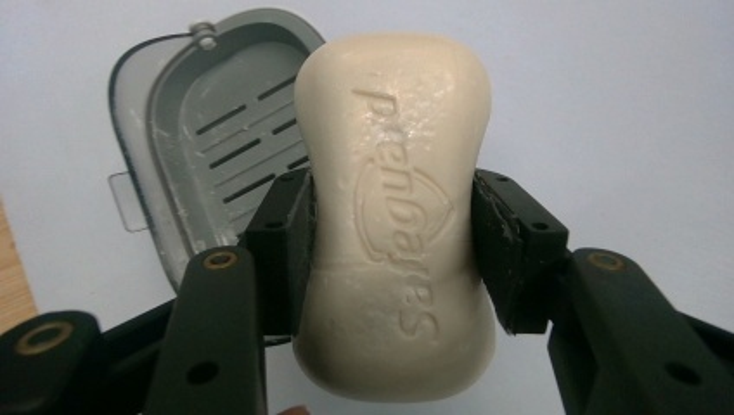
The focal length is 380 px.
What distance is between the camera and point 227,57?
15.3cm

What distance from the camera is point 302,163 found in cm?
14.9

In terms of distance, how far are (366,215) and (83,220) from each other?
0.526ft

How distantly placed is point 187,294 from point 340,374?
0.127 ft

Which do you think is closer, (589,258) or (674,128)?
(589,258)

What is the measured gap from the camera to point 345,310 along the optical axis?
82mm

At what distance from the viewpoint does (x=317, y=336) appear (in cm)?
8.4

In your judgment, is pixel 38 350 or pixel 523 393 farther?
pixel 523 393

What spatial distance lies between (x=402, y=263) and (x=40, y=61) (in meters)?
0.21

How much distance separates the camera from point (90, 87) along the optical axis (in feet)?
0.60

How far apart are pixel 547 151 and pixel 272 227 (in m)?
0.17

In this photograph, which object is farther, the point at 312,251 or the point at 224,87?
the point at 224,87

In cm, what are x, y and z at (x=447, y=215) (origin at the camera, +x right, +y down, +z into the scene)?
(1.9, 0.2, 8.5)

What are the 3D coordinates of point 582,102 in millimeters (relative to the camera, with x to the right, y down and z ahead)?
(118, -56, 202)

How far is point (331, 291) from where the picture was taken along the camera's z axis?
0.08 m

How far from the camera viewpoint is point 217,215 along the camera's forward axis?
15.5cm

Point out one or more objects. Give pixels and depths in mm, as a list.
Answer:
- open grey soap case (208, 139): 157 mm

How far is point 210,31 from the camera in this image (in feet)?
0.47
